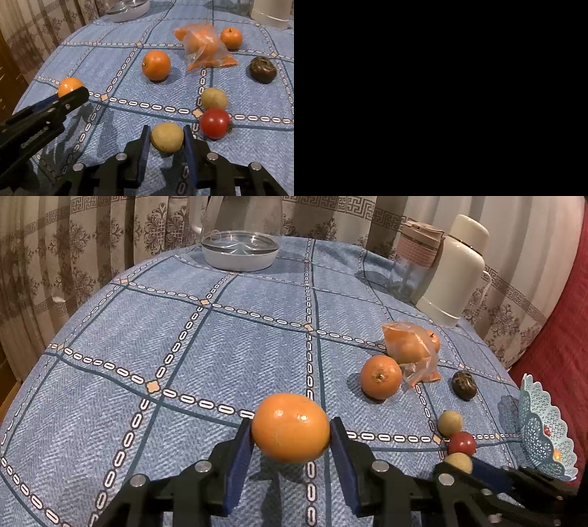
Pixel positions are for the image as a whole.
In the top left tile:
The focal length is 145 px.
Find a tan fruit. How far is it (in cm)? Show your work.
Location: (166, 137)
Edge pixels: (165, 153), (168, 122)
Size in the image = √((168 - 165)² + (153 - 122)²) = 31 px
Actual size ≈ 2.5 cm
Depth = focal length · actual size / size in the image = 145 · 2.5 / 31 = 11.7 cm
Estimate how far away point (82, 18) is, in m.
0.607
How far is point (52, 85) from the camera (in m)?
0.232
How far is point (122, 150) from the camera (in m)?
0.140
